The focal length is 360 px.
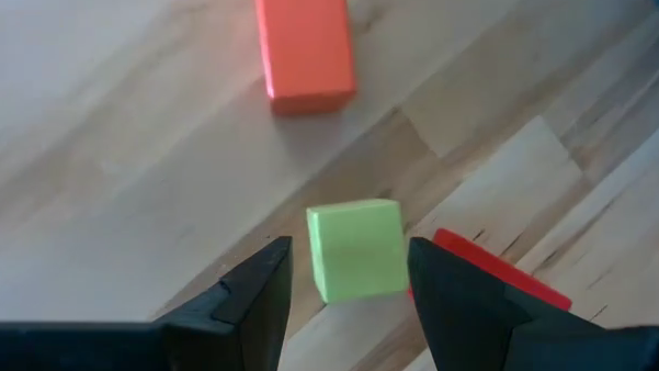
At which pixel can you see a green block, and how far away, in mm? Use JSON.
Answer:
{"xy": [355, 247], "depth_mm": 114}

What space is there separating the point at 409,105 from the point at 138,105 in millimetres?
106

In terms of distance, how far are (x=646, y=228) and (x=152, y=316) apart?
0.220 m

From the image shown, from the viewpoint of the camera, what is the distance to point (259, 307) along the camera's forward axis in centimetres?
6.8

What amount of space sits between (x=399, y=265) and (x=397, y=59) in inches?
3.30

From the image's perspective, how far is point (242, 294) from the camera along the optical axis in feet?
0.223

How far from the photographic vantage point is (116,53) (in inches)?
5.19

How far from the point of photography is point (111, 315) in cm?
13.2

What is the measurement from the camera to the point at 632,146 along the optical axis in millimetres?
163

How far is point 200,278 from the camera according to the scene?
0.449ft

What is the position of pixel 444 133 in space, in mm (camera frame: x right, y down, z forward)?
(48, -22, 150)

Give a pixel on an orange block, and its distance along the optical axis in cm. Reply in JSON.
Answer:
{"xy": [303, 47], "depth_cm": 11.2}

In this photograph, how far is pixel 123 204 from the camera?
133 mm

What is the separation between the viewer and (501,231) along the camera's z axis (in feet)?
0.506

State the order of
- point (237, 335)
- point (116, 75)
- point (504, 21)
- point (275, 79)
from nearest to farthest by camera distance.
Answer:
point (237, 335)
point (275, 79)
point (116, 75)
point (504, 21)

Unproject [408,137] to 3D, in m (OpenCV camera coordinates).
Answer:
(0.033, -0.020, 0.148)

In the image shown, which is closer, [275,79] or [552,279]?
[275,79]

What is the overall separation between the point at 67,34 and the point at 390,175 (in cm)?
13.3

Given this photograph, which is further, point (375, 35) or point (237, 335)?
point (375, 35)
